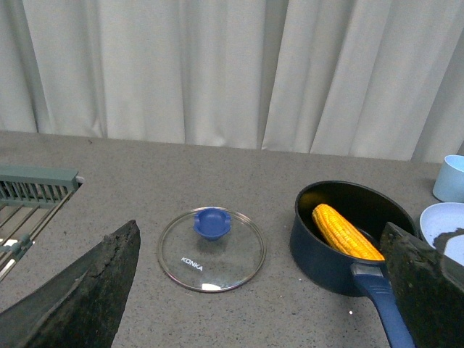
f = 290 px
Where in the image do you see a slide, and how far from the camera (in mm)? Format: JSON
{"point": null, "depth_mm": null}

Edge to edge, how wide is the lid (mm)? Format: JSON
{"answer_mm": 169}

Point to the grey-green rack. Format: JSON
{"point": [29, 196]}

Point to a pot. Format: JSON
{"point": [326, 254]}

